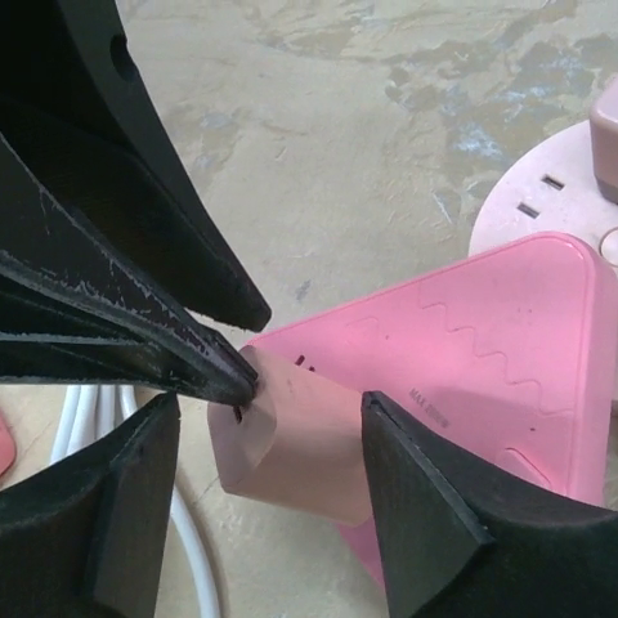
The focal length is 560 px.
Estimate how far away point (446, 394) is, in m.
0.163
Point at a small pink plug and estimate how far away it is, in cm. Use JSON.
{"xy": [289, 438], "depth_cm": 13.9}
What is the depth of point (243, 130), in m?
0.334
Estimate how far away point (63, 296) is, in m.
0.097
